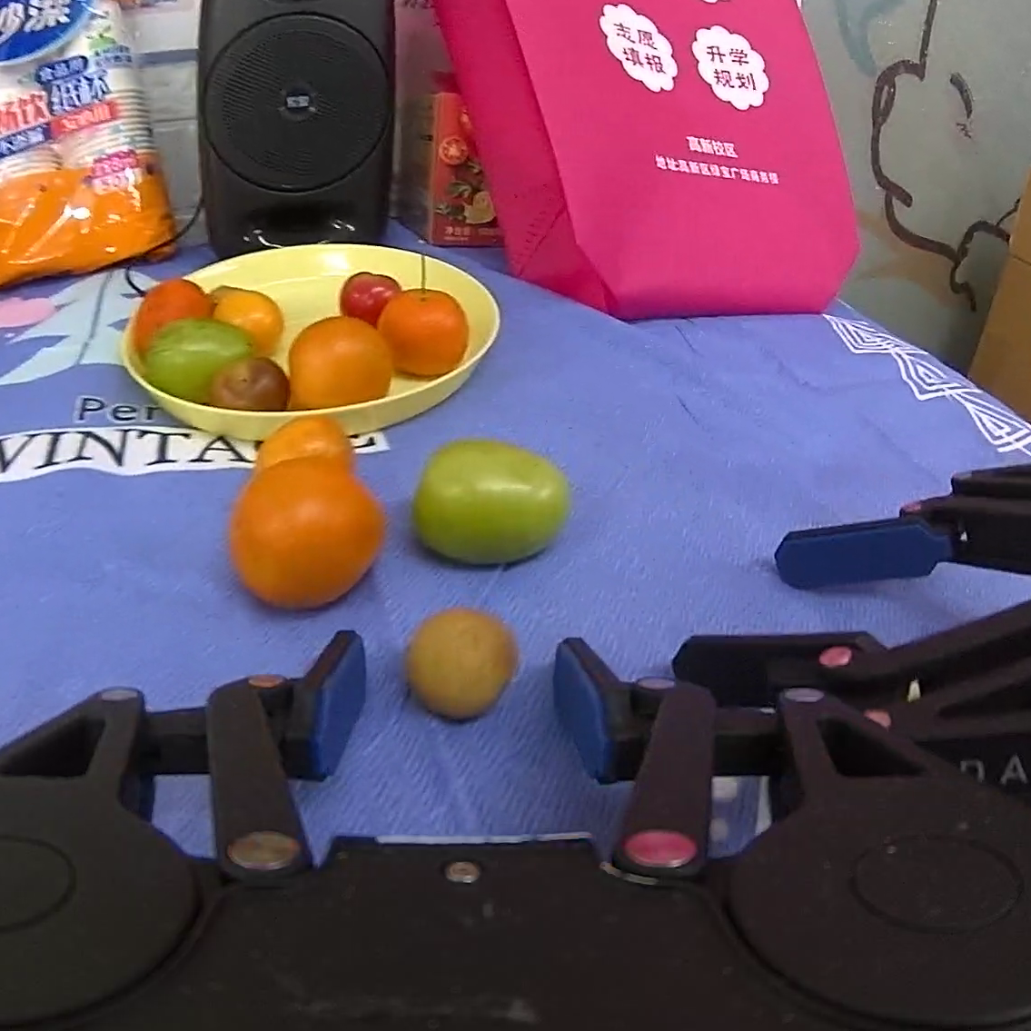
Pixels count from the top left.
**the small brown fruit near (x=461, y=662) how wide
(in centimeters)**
about 2.5 cm

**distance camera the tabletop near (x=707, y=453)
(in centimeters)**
about 26.9 cm

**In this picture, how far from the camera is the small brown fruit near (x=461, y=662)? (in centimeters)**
about 14.8 cm

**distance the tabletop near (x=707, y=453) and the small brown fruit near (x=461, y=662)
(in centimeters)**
about 16.8 cm

